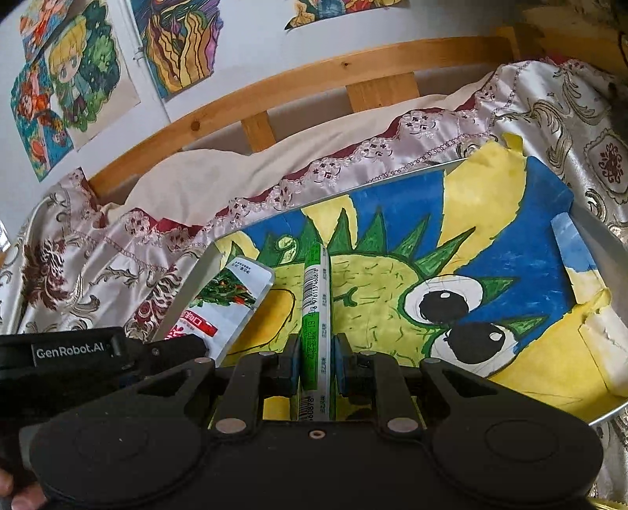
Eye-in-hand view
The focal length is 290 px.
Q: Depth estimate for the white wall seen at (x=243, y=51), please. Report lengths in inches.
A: Depth: 16.7 in.
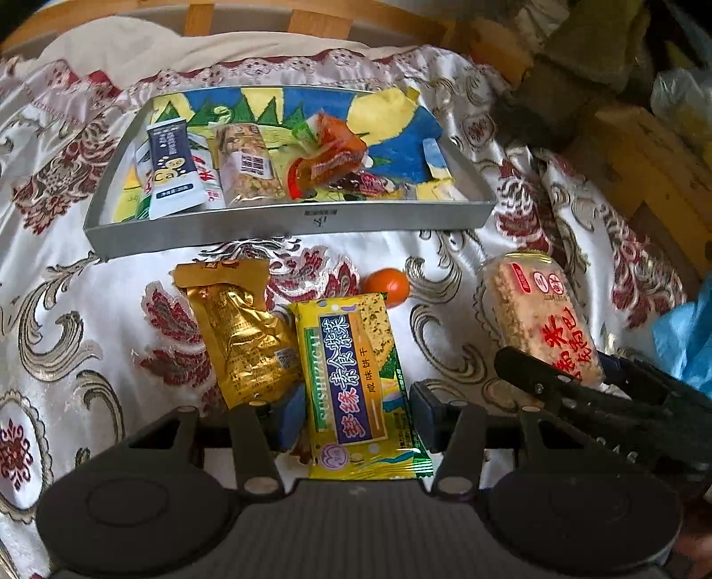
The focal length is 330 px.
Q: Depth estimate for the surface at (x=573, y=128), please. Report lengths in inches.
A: Depth: 13.1 in.
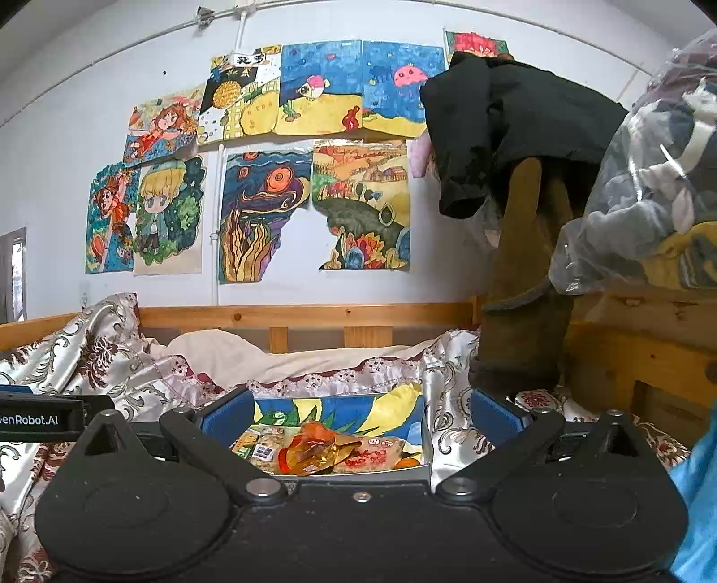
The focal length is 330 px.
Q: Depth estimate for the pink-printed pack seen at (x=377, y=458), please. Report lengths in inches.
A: Depth: 15.2 in.
